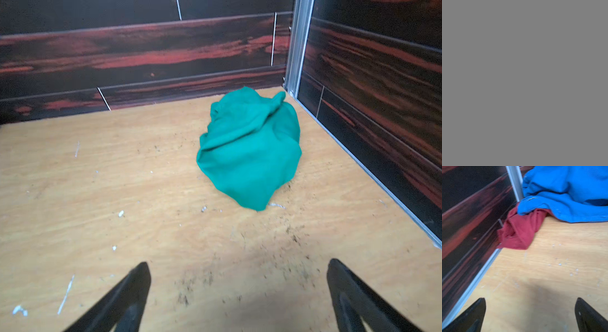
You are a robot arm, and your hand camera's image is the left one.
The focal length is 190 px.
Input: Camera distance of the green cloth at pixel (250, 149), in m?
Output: 0.234 m
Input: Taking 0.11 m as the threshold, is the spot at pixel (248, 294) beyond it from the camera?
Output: yes
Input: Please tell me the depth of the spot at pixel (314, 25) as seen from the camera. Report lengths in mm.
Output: 402 mm
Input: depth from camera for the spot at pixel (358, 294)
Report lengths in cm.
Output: 6.7 cm
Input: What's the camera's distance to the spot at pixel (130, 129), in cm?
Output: 40.3 cm
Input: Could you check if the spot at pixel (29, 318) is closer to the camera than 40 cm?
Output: yes
